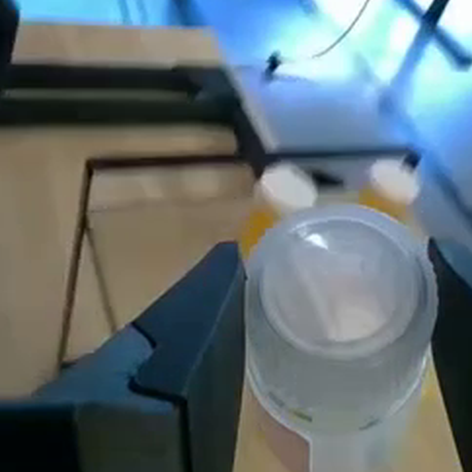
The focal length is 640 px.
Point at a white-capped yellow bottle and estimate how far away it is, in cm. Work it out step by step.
Position in the image: (389, 196)
Opposite edges: (368, 177), (417, 198)
Size in pixels = √((417 − 368)² + (198 − 177)²) = 53 px
Actual size ≈ 2.5 cm
Depth = focal length × actual size / size in pixels = 640 × 2.5 / 53 = 30.2 cm
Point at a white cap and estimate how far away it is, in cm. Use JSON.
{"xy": [285, 186], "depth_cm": 28.3}
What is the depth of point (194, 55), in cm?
73.0
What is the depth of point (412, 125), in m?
2.46
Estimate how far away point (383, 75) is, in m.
2.72
